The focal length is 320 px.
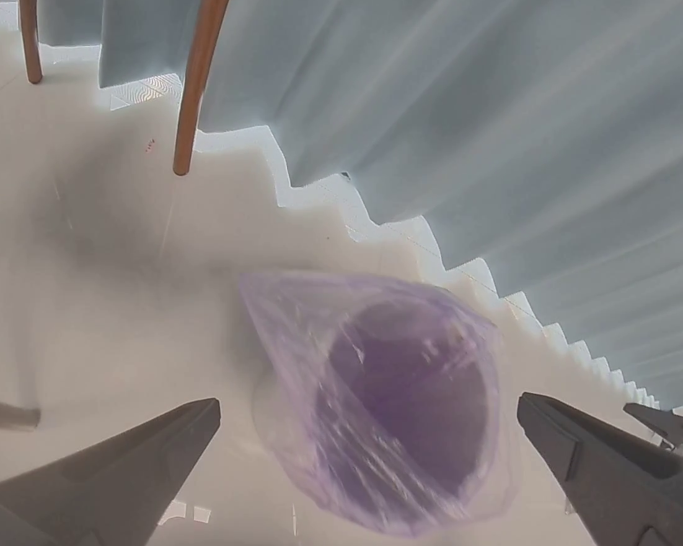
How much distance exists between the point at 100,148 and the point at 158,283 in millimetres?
250

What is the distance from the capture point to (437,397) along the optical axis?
0.37m

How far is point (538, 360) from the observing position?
827 millimetres

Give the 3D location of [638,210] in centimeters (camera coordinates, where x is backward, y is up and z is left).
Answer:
(-47.8, 11.3, -58.7)

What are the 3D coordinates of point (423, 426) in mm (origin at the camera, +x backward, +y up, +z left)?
(-378, -195, -100)

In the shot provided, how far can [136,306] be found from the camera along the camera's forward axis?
1.309ft

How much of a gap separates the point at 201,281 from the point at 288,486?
1.067 feet

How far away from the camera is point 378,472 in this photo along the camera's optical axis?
9.03 inches

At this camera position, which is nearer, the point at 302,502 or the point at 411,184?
the point at 302,502

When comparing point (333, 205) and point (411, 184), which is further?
point (333, 205)

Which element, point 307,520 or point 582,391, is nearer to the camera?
point 307,520

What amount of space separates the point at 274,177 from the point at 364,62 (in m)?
0.29

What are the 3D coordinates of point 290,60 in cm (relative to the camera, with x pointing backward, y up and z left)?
(-44.9, 33.9, 8.7)

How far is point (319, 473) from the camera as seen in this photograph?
222 mm

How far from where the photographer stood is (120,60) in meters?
0.40

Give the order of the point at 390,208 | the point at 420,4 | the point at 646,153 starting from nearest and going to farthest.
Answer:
the point at 420,4 < the point at 646,153 < the point at 390,208

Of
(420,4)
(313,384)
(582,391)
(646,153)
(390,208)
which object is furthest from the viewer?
(582,391)

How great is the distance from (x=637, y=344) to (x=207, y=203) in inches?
53.07

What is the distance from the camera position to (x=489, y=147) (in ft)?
1.37

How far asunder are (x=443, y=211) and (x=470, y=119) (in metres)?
0.27

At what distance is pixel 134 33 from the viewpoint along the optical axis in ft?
1.22

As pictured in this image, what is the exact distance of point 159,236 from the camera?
17.56 inches

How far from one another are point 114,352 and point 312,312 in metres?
0.30
